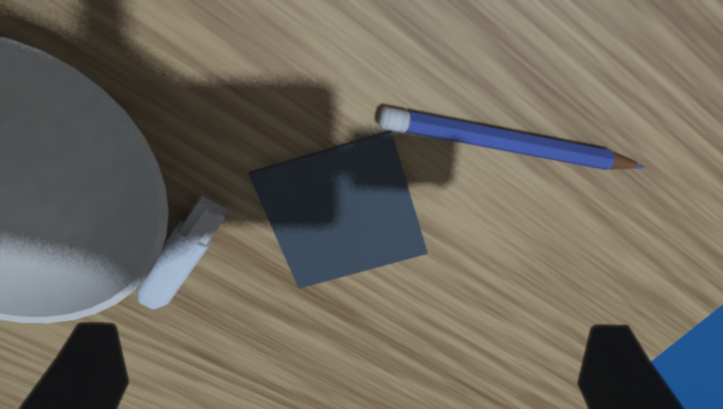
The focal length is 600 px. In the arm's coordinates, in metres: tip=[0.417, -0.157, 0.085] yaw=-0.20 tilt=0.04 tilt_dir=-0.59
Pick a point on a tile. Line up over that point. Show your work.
Tile: at (341, 210)
Spot straight below the gripper: (346, 166)
Error right in the image ≈ -0.002 m
Error up in the image ≈ -0.019 m
Image right, in the arm's axes = (cos(yaw), sin(yaw)) = (cos(-0.20), sin(-0.20)) = (0.980, -0.199)
Image up, in the arm's axes = (-sin(yaw), cos(yaw)) = (0.199, 0.980)
Move = error right × image right + error up × image up = -0.002 × (0.980, -0.199) + (-0.019) × (0.199, 0.980) = (-0.006, -0.018) m
Target = tip + move = (0.417, -0.157) + (-0.006, -0.018) = (0.411, -0.175) m
Length of the move = √((-0.006)² + (-0.018)²) = 0.019 m
Lined up before the move (within 0.02 m)? 0.019 < 0.02, so yes
